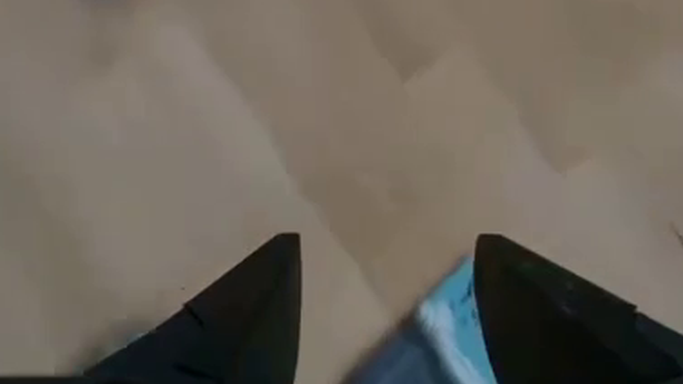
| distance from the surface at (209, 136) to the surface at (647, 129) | 0.27 m |
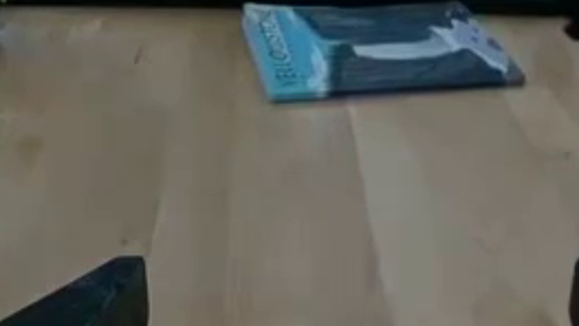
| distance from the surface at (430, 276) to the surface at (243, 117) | 0.20 m |
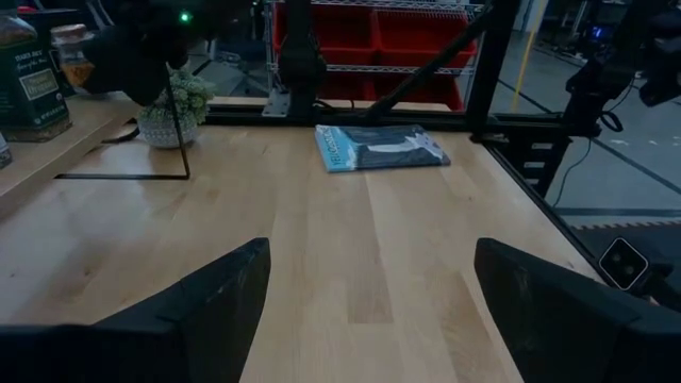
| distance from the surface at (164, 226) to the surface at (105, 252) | 0.07 m |
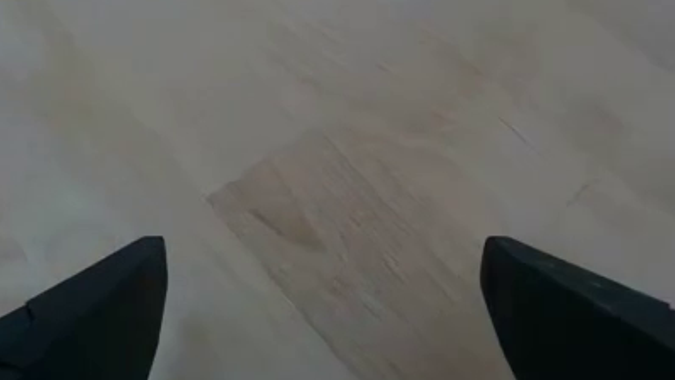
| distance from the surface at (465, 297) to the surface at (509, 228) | 0.02 m |
